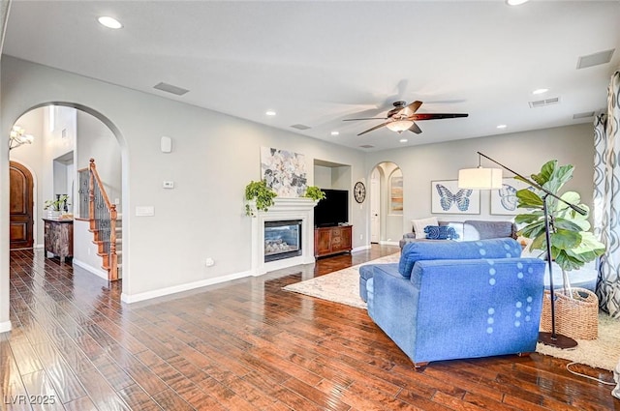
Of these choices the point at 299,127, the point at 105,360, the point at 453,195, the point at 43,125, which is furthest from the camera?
the point at 43,125

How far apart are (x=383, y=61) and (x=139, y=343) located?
12.0 feet

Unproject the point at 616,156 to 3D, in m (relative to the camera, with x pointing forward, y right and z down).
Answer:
(3.28, 3.24, -0.52)

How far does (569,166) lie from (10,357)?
5.16m

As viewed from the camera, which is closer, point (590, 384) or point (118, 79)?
point (590, 384)

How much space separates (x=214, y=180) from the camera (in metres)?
5.02

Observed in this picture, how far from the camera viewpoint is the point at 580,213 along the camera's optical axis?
2.70 metres

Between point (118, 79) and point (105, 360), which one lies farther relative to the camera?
point (118, 79)

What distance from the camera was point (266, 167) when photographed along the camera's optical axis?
5.89 meters

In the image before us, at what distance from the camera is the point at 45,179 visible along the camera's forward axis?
915cm

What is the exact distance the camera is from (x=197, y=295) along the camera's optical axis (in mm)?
4320

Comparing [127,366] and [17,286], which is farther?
[17,286]

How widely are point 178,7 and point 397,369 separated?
3.26 m

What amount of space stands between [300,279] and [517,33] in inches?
167

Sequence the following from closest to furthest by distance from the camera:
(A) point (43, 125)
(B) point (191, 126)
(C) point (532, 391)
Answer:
(C) point (532, 391)
(B) point (191, 126)
(A) point (43, 125)

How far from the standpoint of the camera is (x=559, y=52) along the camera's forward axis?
314 cm

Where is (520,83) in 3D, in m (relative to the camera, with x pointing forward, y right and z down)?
(3.92, 2.67, -1.54)

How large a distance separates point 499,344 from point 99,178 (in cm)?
682

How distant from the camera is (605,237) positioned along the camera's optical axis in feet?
11.7

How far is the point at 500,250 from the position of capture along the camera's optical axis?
2.54 meters

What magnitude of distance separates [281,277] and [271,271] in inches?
19.8

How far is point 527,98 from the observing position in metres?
4.47

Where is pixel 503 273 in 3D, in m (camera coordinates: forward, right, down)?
(2.39, 1.49, 0.52)
